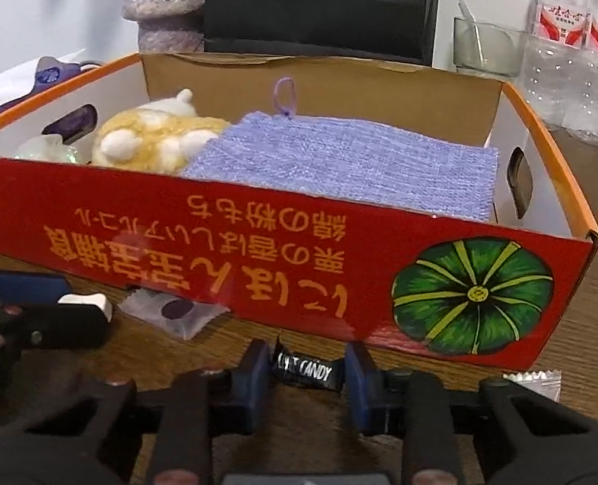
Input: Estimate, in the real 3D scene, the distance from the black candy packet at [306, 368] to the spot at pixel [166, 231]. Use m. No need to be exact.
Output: My estimate is 0.08 meters.
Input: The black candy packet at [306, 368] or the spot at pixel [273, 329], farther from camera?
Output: The spot at pixel [273, 329].
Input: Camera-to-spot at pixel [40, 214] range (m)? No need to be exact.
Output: It's about 0.19 meters away.
